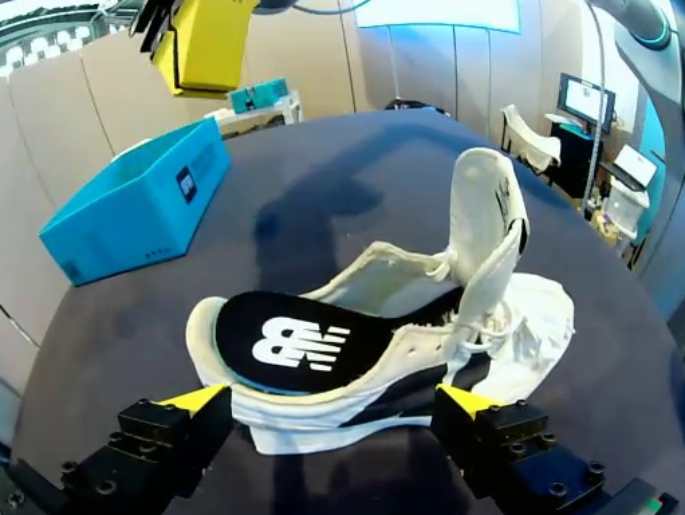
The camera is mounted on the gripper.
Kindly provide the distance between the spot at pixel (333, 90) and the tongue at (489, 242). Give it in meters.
Approx. 2.265 m.
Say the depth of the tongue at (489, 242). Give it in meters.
Approx. 0.124 m.
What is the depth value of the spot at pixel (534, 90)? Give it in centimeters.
Approx. 165.8 cm.
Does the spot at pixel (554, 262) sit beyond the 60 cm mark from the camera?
No.
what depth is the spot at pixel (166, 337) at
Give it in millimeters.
Approx. 266 mm.
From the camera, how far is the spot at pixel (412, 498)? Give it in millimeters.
Approx. 137 mm.
